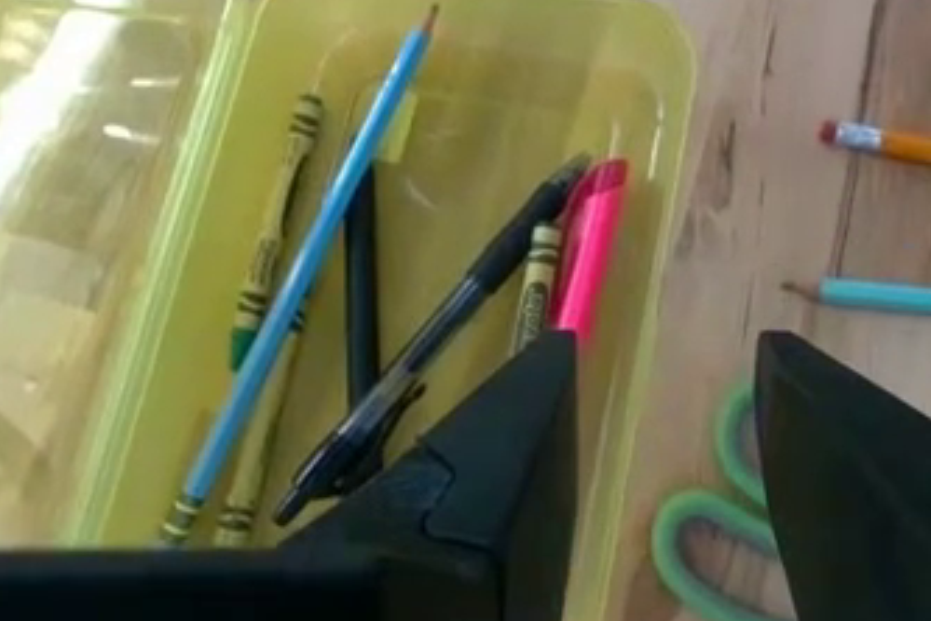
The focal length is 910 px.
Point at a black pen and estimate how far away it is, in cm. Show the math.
Location: (356, 437)
Opposite edges: (281, 525), (588, 162)
Size in pixels = √((588 − 281)² + (525 − 162)²) = 475 px
Physical size ≈ 14.3 cm
Distance = focal length × physical size / size in pixels = 910 × 14.3 / 475 = 27.4 cm
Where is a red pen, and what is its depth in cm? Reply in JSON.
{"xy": [594, 211], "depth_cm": 28.1}
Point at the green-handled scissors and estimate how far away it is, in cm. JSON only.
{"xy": [691, 507], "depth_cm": 26.7}
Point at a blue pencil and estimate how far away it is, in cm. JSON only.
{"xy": [884, 297], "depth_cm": 28.6}
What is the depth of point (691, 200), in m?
0.300
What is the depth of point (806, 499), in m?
0.086
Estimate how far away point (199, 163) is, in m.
0.274
